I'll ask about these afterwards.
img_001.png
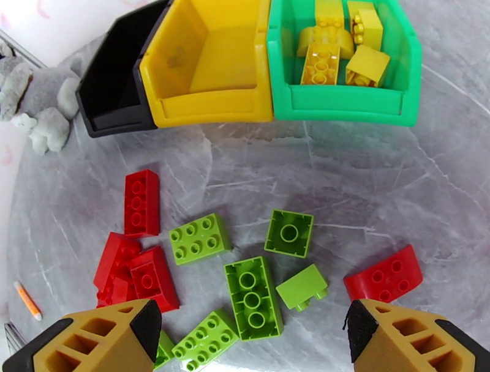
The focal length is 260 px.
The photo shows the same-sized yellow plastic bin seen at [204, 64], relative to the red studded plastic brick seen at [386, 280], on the left.
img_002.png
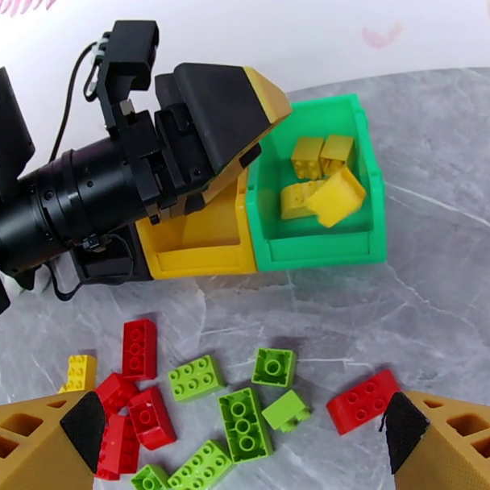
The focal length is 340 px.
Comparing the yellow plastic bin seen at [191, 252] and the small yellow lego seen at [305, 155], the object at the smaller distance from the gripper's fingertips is the yellow plastic bin.
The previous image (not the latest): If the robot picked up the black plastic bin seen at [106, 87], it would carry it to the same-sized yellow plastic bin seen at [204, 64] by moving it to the right in the frame.
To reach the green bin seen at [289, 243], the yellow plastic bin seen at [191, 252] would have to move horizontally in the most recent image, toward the right.
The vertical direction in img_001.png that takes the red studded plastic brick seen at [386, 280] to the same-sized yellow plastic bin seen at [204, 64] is up.
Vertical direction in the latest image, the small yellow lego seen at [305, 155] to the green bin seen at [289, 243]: down.
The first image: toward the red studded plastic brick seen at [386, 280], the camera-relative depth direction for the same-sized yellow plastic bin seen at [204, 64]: closer
